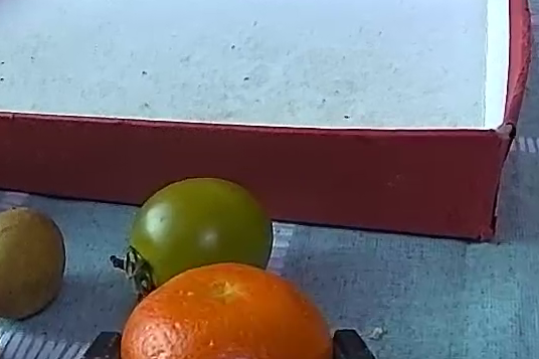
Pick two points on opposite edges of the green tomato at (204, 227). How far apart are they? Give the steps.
Actual size ≈ 3.5 cm
Endpoints: (128, 244), (266, 214)
Size in pixels = √((266 − 128)² + (244 − 214)²) = 141 px
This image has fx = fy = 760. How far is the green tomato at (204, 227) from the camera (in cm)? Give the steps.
Depth = focal length × actual size / size in pixels = 760 × 3.5 / 141 = 18.9 cm
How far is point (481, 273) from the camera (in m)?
0.19
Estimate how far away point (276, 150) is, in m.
0.20
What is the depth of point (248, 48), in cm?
31.7
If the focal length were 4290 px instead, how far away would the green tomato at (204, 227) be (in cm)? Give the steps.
Depth = focal length × actual size / size in pixels = 4290 × 3.5 / 141 = 106.5 cm
